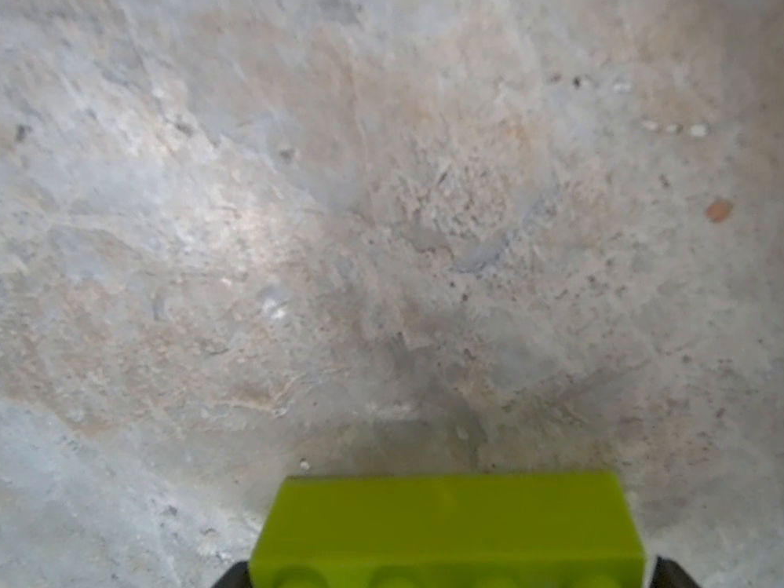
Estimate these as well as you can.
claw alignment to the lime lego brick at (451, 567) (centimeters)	left: 0.0, up: 1.4
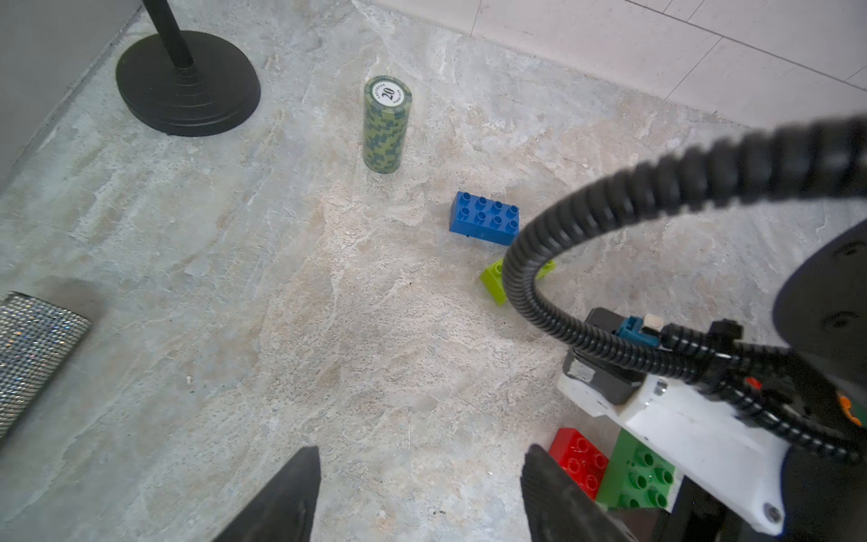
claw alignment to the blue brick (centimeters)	right: 6.0, up: 1.2
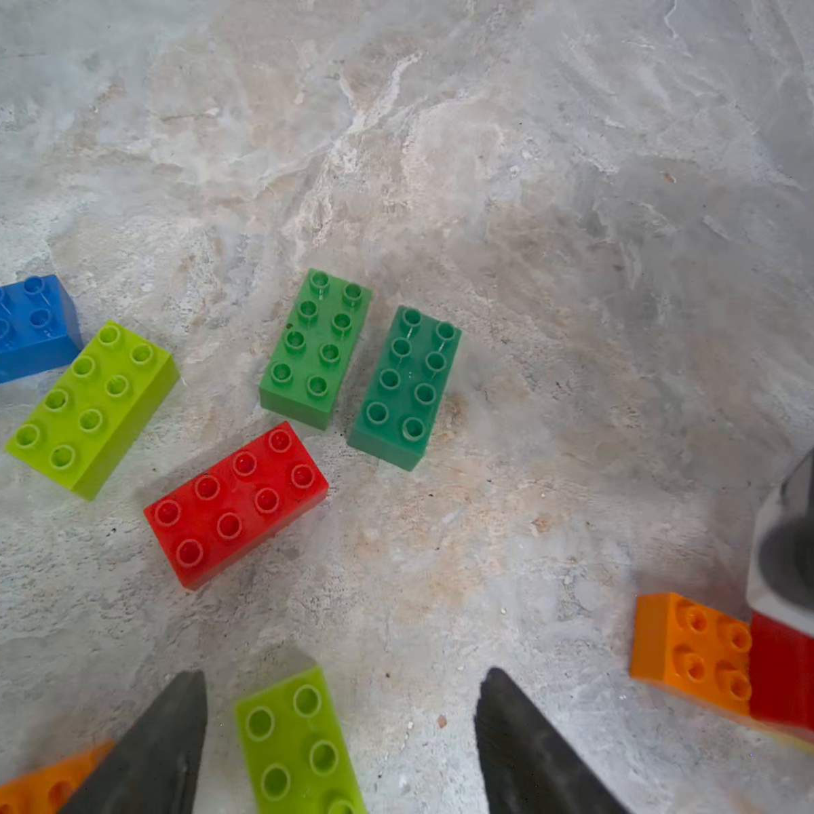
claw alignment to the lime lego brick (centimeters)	left: 1.4, down: 6.0
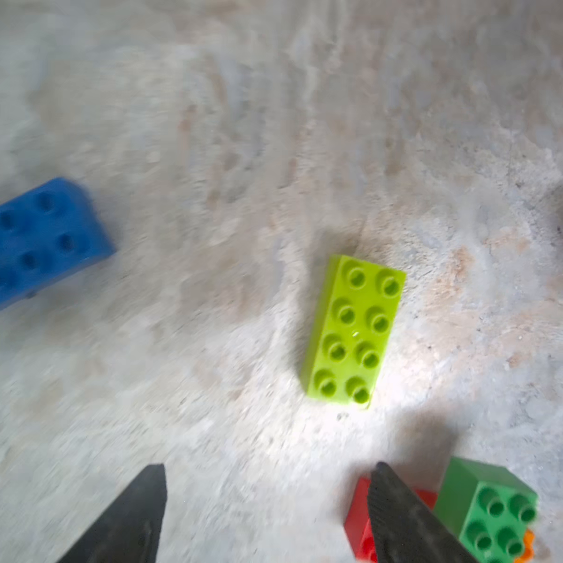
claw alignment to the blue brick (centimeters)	left: 9.5, up: 4.9
